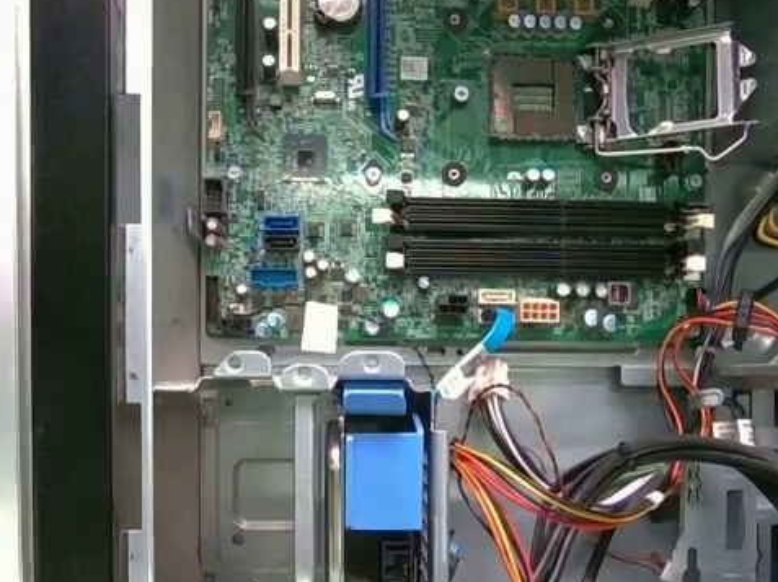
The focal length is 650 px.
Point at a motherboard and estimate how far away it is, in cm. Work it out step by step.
Location: (403, 175)
Endpoints: (204, 166), (703, 166)
Apparent size = 703 - 204 = 499 px
Actual size ≈ 24.1 cm
Depth = focal length · actual size / apparent size = 650 · 24.1 / 499 = 31.4 cm
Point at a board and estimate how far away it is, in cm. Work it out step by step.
Location: (302, 158)
Endpoints: (204, 166), (702, 166)
Apparent size = 702 - 204 = 498 px
Actual size ≈ 24.0 cm
Depth = focal length · actual size / apparent size = 650 · 24.0 / 498 = 31.3 cm
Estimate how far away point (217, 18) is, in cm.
30.4
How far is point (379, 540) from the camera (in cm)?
17.6
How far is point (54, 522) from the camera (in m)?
0.153
